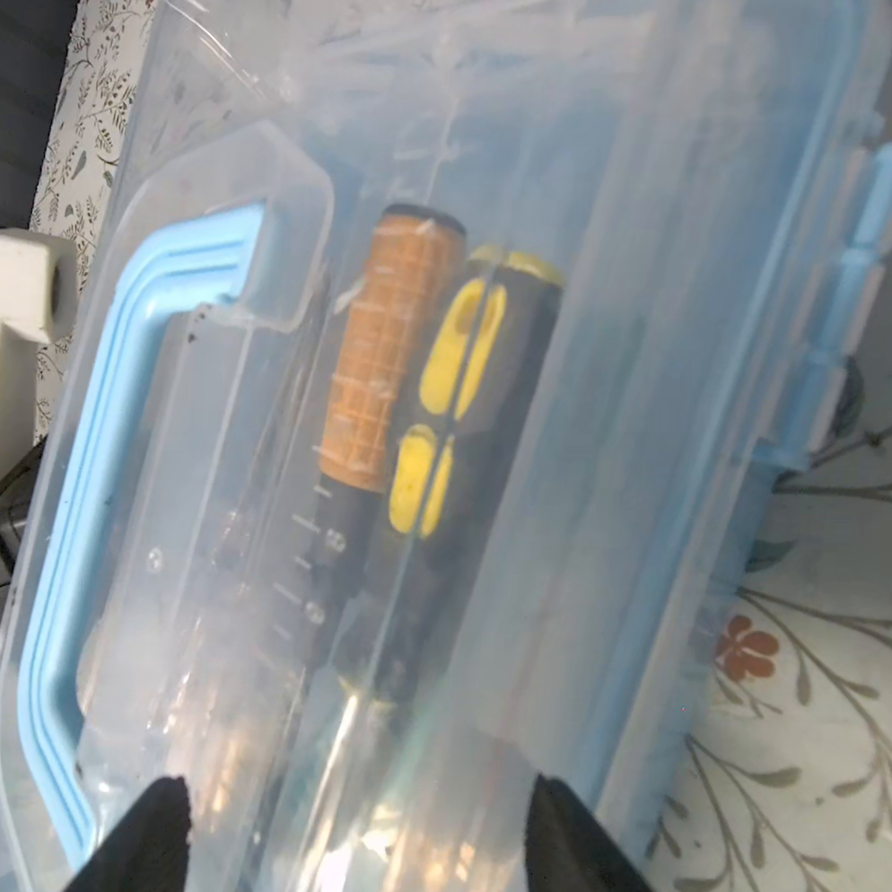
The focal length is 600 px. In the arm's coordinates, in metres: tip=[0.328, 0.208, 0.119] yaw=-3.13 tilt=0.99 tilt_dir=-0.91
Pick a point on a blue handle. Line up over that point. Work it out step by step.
Blue handle: pixel (191, 262)
Going straight down, the gripper lands at: (613, 732)
Gap right in the picture ≈ -0.047 m
Gap up in the picture ≈ 0.108 m
Picture right, in the arm's axes = (cos(yaw), sin(yaw)) = (cos(-3.13), sin(-3.13)) = (-1.000, -0.012)
Picture up, in the arm's axes = (-sin(yaw), cos(yaw)) = (0.012, -1.000)
Move = gap right × picture right + gap up × picture up = -0.047 × (-1.000, -0.012) + 0.108 × (0.012, -1.000) = (0.048, -0.107) m
New position = tip + move = (0.328, 0.208) + (0.048, -0.107) = (0.376, 0.101) m
Length of the move = √(0.048² + (-0.107)²) = 0.117 m
Lined up before the move (within 0.02 m)? 0.117 ≥ 0.02, so no
